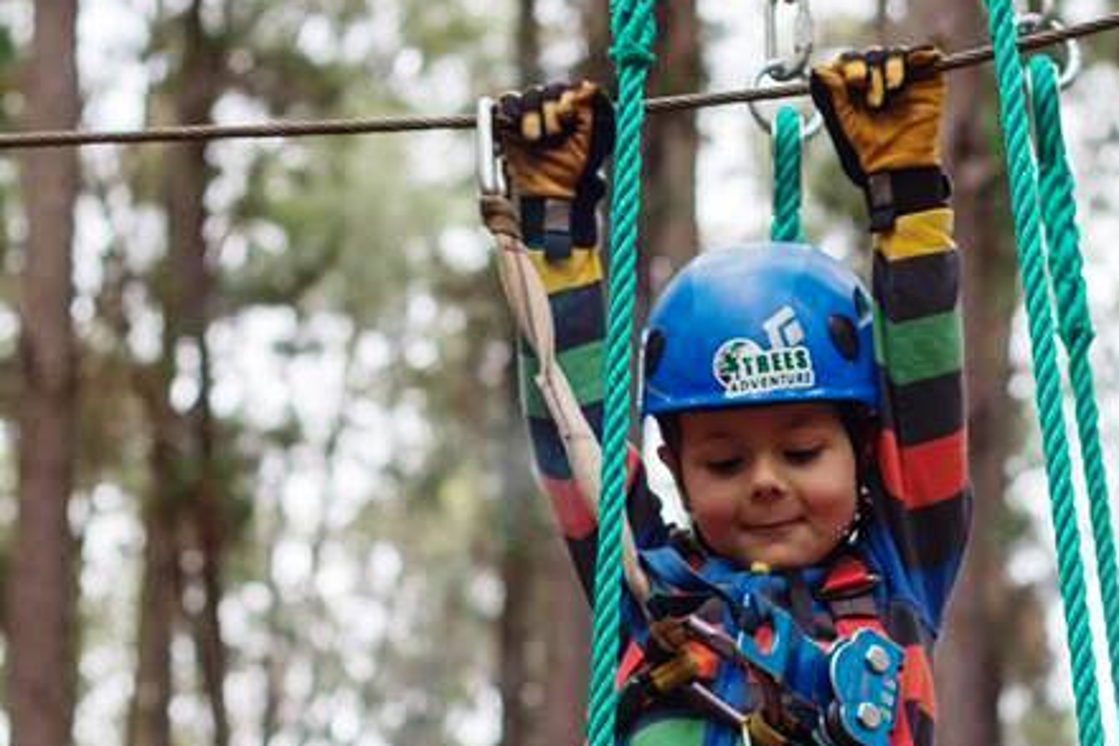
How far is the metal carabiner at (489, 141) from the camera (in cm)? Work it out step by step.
Edge pixels: (482, 97), (493, 195)
True size ~ 10.9 cm
Apparent size = sqrt((493 - 482)**2 + (195 - 97)**2) = 99 px
Focal length ~ 2890 px
Depth = focal length * true size / apparent size = 2890 * 10.9 / 99 = 318.2 cm
